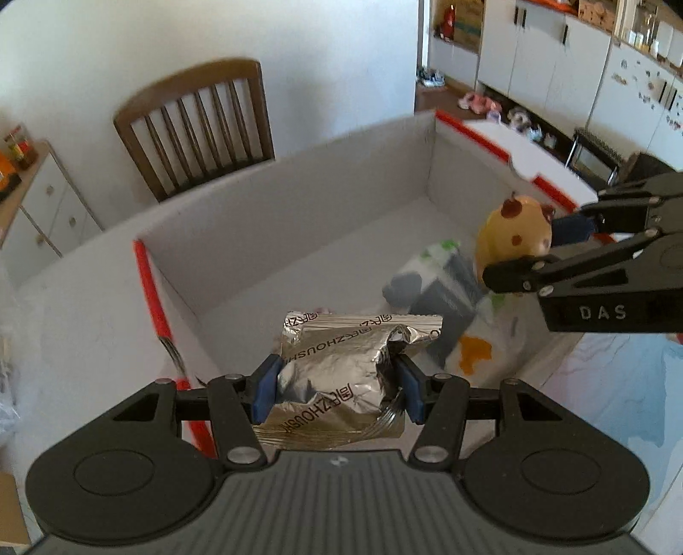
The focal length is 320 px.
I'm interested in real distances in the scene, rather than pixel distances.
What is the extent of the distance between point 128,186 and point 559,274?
1143 mm

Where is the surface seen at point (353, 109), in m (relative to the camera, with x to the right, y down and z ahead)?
(0.054, -0.643, 1.039)

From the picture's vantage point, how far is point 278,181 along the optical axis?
0.229 metres

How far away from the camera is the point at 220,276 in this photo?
258 mm

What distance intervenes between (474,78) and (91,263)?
2700 mm

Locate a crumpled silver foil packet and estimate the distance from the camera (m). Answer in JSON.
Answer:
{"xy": [337, 376], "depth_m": 0.126}

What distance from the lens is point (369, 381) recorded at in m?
0.124

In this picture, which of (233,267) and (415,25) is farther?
(415,25)

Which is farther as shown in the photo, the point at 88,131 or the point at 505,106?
the point at 505,106

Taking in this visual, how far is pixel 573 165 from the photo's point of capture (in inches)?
58.00

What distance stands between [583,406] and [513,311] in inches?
4.81

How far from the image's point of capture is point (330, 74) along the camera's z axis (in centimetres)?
89.3

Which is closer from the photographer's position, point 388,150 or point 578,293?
point 578,293

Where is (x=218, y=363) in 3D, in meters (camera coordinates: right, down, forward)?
(-0.099, 0.064, 0.246)

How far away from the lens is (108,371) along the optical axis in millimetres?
245

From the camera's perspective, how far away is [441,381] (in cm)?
9.9

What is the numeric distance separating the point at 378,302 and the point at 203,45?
2.915ft

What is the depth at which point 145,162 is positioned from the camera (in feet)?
2.583
